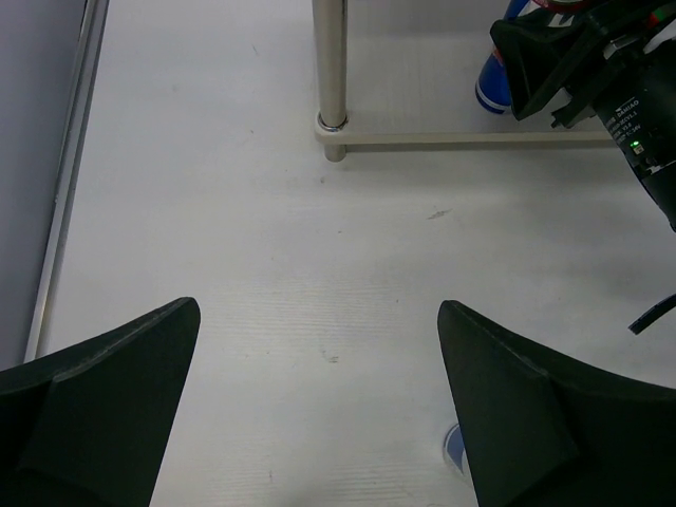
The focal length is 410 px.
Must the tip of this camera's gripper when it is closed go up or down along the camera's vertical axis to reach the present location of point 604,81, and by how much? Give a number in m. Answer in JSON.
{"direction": "up", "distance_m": 0.121}

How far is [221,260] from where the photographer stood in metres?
0.430

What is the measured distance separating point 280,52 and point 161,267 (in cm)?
29.4

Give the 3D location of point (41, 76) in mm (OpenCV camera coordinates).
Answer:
(-343, -215, 479)

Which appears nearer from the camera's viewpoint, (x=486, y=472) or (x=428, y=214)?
(x=486, y=472)

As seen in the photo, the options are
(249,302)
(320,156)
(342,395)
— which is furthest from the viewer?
(320,156)

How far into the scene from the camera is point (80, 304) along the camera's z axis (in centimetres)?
42.1

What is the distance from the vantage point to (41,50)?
0.480 metres

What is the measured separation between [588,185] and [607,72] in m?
0.237

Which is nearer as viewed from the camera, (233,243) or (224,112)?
(233,243)

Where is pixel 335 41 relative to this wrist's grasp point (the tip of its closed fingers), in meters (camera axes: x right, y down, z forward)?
(0.007, -0.172, 0.143)

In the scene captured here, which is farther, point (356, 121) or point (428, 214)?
point (428, 214)

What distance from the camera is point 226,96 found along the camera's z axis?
485mm

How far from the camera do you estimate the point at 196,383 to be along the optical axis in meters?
0.395

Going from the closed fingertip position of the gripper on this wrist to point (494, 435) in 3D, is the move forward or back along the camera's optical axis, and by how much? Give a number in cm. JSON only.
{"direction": "back", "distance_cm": 5.1}

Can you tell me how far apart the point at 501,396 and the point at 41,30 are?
62.3 centimetres

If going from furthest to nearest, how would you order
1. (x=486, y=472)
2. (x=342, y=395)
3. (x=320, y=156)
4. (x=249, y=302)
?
(x=320, y=156) > (x=249, y=302) > (x=342, y=395) > (x=486, y=472)

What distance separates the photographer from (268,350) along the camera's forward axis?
1.319ft

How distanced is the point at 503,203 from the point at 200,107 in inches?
14.17

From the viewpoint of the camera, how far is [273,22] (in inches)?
20.18

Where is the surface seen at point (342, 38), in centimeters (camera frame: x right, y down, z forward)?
(0.6, -15.8, 29.4)

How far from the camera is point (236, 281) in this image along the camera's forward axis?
42.3 centimetres

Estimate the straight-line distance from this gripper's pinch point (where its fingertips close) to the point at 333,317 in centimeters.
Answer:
26.3

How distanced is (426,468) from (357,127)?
32.0cm

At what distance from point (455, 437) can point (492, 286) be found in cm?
14.8

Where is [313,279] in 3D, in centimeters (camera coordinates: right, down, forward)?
(-2.1, 2.0, 42.1)

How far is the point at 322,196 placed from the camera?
445 millimetres
